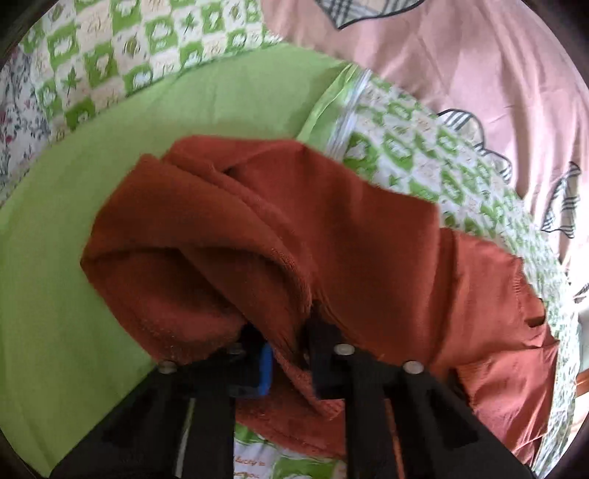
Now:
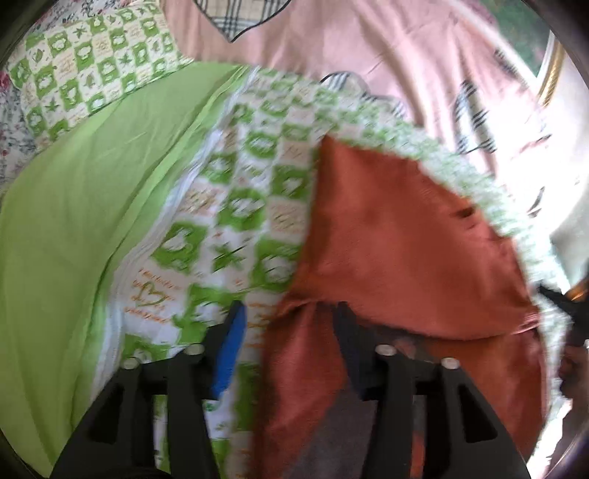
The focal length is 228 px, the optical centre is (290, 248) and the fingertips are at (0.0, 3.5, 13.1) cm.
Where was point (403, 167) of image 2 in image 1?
[511, 273]
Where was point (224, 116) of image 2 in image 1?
[334, 148]
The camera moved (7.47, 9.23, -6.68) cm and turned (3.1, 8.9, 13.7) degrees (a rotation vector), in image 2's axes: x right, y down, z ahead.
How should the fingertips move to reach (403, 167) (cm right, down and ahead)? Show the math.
Match in image 1: (511, 273)
Lens distortion: significant, but it mostly cancels in the depth
Without the rotation = (511, 273) rotated by (-3.1, -8.9, -13.7) degrees = (452, 239)
Parallax in y = 239 - 167 = 72 px
Pixels from centre = 239 - 248 = -9 px
Depth = (focal length * move down - pixels from centre * move ahead) / parallax = (228 * 9.23 - (-9) * (-6.68)) / 72 = (2104.44 - 60.12) / 72 = 2044.32 / 72 = 28.4 cm
Right of the camera ≈ 16.3 cm
Down from the camera ≈ -11.5 cm
Offset = (right, down, depth) - fingertips = (16.3, -11.5, 28.4) - (0.0, 3.5, 13.1) = (16.3, -15.0, 15.3) cm
Is that point where the fingertips would close? no
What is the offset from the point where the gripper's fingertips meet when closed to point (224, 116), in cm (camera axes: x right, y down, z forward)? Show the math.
Match in image 1: (334, 148)
Lens distortion: too large to triangulate
Estimated depth ≈ 24.1 cm
Right of the camera ≈ -8.2 cm
Down from the camera ≈ -16.3 cm
Offset = (right, down, depth) - fingertips = (-8.2, -16.3, 24.1) - (0.0, 3.5, 13.1) = (-8.2, -19.8, 11.0) cm
Is that point where the fingertips would close? no
